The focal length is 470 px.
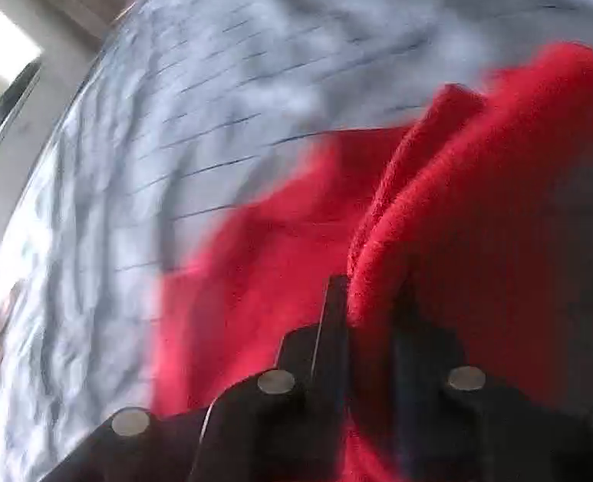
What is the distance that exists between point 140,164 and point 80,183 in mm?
196

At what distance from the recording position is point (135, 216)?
1.646 feet

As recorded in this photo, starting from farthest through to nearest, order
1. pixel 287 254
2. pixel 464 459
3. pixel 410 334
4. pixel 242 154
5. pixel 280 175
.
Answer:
pixel 242 154
pixel 280 175
pixel 287 254
pixel 410 334
pixel 464 459

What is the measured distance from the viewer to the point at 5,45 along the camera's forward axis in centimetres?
202.3

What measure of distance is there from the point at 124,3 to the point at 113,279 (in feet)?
7.253

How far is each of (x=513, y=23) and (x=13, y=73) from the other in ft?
8.922

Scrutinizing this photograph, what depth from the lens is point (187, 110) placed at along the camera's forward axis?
55.3cm

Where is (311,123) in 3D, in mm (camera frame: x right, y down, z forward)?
(11, -92, 365)

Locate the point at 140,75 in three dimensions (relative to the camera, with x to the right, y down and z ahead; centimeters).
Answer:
(-29.0, -28.5, 78.5)

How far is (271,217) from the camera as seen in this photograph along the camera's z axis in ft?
1.065

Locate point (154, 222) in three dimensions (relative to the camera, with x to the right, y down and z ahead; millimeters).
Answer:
(-141, -15, 456)

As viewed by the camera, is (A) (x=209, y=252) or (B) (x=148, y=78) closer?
(A) (x=209, y=252)

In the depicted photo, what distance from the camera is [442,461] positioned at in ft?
0.218

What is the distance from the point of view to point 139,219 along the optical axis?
1.602ft

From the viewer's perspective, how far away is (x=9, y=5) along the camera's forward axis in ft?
6.103

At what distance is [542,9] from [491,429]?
299 millimetres

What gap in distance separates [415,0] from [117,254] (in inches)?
15.33

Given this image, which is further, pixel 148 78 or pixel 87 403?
pixel 148 78

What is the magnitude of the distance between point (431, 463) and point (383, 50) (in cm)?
32.9

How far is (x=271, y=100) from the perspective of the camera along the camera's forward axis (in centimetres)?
42.5

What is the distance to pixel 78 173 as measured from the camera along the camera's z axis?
0.729 m

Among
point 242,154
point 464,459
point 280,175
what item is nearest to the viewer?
point 464,459

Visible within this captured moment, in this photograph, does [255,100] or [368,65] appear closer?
[368,65]
